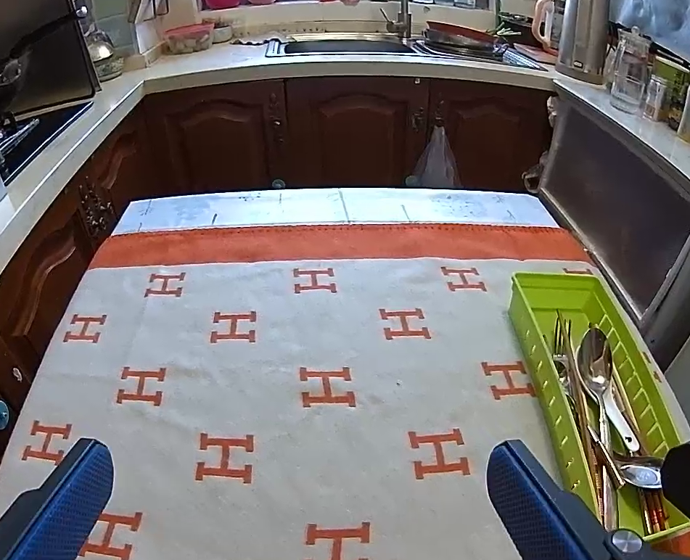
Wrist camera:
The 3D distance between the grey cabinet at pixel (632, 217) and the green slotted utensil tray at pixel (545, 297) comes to 561 mm.
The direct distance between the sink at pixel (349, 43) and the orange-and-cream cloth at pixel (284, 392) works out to 1207 mm.
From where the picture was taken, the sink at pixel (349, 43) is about 1250 mm away.
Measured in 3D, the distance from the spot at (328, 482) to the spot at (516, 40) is 1536 mm.
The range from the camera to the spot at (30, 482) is 286 mm.
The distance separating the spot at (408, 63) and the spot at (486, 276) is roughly 724 mm.
